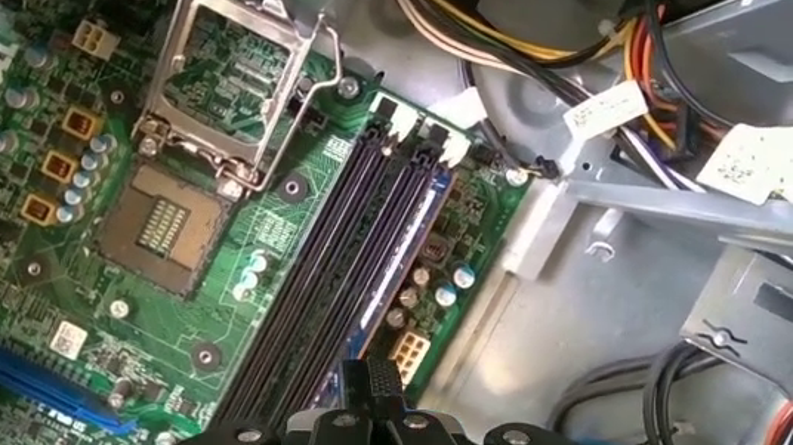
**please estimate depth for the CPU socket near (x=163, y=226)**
8.9 in

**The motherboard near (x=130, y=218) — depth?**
8.8 in

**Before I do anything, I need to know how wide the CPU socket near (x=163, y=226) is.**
1.6 in

